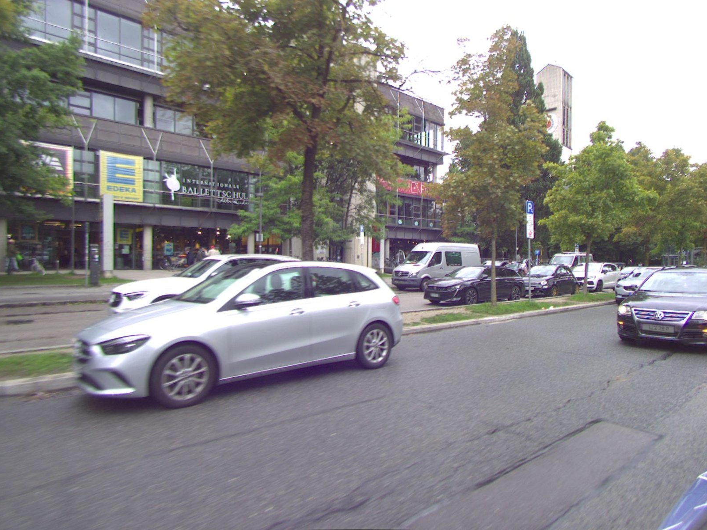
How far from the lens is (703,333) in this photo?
7.47 m

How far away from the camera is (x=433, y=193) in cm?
1305

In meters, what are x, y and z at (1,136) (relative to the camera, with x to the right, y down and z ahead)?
(-11.01, -3.86, 13.86)

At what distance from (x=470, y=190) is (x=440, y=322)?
13.9ft

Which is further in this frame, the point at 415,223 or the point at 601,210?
the point at 415,223

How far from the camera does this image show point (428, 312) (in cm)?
1234

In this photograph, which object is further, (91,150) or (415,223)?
(415,223)

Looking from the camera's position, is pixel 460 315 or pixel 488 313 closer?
pixel 460 315

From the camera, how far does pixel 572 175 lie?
669 inches

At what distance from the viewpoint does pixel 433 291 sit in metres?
15.4

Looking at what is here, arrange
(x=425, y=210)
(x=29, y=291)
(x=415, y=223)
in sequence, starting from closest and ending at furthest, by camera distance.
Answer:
(x=29, y=291)
(x=415, y=223)
(x=425, y=210)

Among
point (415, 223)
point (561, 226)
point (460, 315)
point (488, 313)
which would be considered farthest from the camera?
point (415, 223)

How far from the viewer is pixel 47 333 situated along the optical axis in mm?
9247

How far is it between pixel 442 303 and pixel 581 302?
5.28m

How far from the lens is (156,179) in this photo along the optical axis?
3058cm

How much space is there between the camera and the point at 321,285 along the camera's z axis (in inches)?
286

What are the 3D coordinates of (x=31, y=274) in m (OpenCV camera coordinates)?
(-15.94, 0.43, 22.02)

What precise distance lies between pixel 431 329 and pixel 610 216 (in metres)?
11.7

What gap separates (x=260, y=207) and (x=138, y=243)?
10.4 m

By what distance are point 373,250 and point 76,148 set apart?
20422 mm

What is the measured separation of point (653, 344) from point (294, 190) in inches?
838

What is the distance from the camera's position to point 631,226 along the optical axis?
70.1 feet

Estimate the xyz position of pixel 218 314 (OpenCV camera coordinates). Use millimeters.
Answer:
(-1521, 538, 4971)
